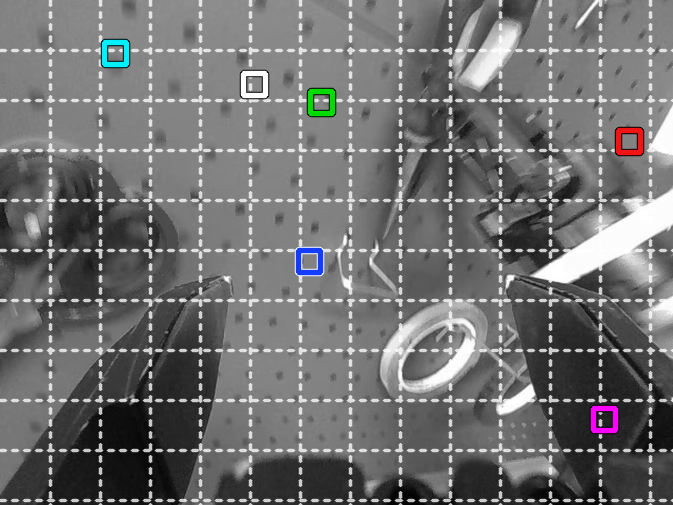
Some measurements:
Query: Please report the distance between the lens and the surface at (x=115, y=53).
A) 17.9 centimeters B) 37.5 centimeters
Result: A
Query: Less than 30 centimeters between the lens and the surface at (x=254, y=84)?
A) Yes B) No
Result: A
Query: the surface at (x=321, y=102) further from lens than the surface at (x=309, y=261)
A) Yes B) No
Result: B
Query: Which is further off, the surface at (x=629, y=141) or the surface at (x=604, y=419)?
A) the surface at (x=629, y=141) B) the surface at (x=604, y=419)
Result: A
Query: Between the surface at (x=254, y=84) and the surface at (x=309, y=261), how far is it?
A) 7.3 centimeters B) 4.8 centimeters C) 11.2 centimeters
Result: C
